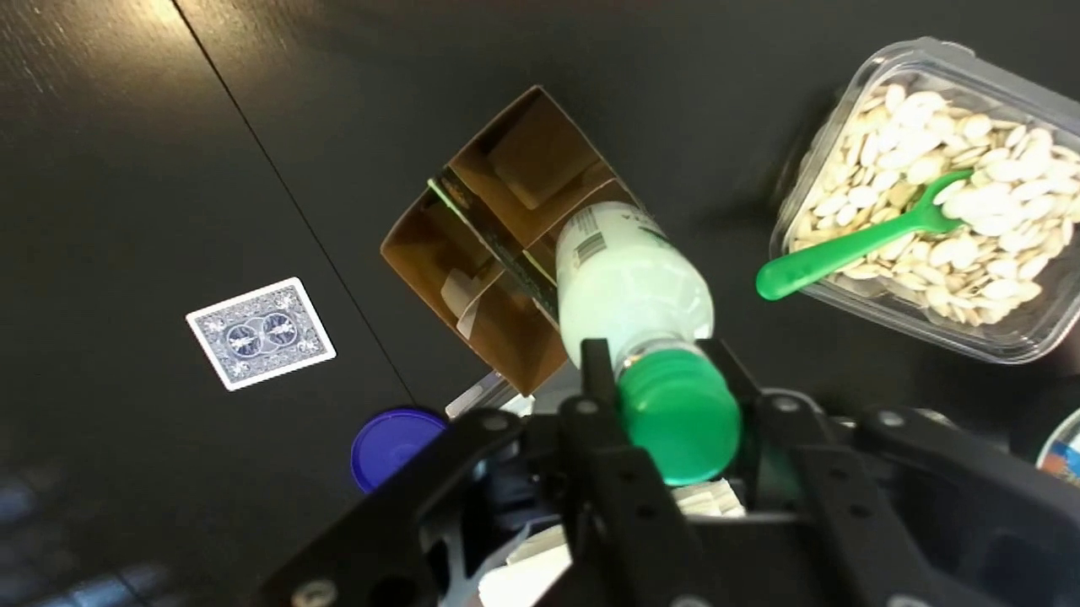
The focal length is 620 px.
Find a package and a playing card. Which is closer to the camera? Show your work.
Package: at (541, 153), depth ~ 39.8 cm
Playing card: at (261, 333), depth ~ 45.2 cm
Comparison: 39.8 < 45.2
Closer to the camera: package
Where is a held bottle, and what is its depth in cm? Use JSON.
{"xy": [634, 278], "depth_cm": 19.7}
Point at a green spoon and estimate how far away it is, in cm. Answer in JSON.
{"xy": [853, 249], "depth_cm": 34.8}
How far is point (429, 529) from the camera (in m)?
0.09
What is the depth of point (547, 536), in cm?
44.1
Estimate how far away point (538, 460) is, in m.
0.12
